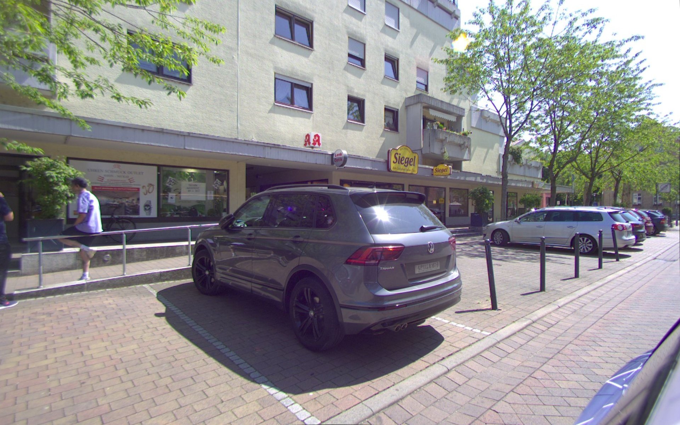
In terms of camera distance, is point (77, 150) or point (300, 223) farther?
point (77, 150)

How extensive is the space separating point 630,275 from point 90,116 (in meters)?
14.4

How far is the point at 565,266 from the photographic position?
8520 mm

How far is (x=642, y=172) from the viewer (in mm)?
24438

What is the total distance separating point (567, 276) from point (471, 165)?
18.1 metres

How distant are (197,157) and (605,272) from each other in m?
12.0

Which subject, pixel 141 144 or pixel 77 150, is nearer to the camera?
pixel 141 144

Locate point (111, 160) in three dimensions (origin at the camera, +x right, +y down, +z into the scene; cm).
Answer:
(-676, -139, 1060)

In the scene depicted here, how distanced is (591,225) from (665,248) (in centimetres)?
443

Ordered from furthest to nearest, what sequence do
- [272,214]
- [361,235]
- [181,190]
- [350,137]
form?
1. [350,137]
2. [181,190]
3. [272,214]
4. [361,235]

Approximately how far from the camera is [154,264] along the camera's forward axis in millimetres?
7540

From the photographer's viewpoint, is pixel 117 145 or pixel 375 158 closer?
pixel 117 145

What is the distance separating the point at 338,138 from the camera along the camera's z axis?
16419 millimetres

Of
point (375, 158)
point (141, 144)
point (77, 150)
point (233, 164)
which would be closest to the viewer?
point (141, 144)

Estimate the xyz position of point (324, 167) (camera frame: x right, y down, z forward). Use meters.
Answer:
(-0.44, -1.66, 14.89)

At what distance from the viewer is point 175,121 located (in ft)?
38.6

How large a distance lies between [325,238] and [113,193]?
9.81m

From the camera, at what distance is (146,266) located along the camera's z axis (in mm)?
7412

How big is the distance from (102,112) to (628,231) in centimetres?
1617

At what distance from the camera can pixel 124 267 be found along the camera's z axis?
745 cm

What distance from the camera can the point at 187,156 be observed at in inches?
469

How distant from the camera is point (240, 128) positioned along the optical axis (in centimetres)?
1327

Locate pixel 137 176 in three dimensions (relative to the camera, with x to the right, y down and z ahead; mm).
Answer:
(-6259, -962, 11100)
